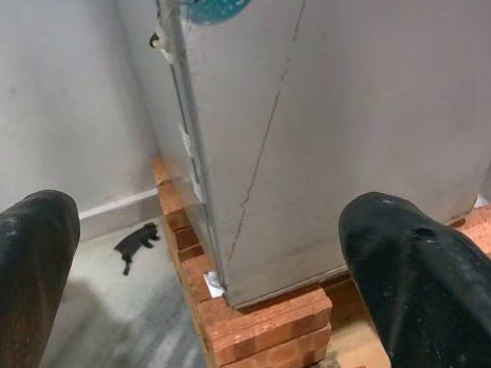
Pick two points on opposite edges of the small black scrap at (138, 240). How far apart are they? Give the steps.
Actual size ≈ 12.0 cm
Edge pixels: (122, 259), (154, 224)
Apparent size = √((154 − 122)² + (259 − 224)²) = 47 px
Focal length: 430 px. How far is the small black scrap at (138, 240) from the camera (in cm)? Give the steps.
Depth = focal length × actual size / apparent size = 430 × 12.0 / 47 = 109.8 cm
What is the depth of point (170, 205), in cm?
89.7
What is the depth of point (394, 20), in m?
0.411
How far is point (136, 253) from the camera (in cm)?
104.9
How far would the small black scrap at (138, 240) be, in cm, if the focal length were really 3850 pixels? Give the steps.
Depth = focal length × actual size / apparent size = 3850 × 12.0 / 47 = 983.0 cm
